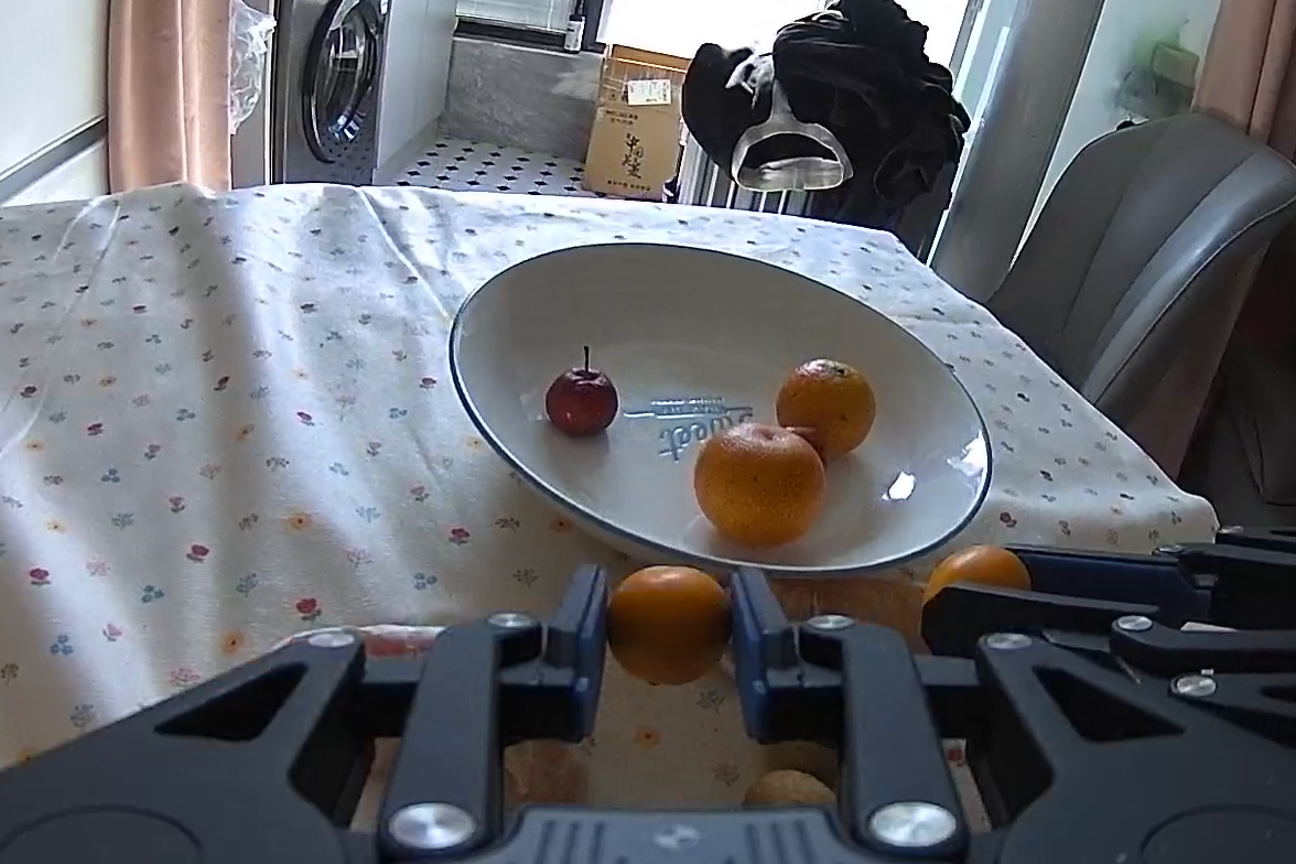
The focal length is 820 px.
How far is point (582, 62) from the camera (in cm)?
262.8
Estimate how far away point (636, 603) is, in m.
0.134
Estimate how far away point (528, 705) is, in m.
0.098
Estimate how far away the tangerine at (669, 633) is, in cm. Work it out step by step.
Physical size ≈ 2.1 cm
Endpoints: (669, 565), (669, 684)
Size in pixels = 684 − 565 = 119 px
Depth = focal length × physical size / size in pixels = 820 × 2.1 / 119 = 14.5 cm
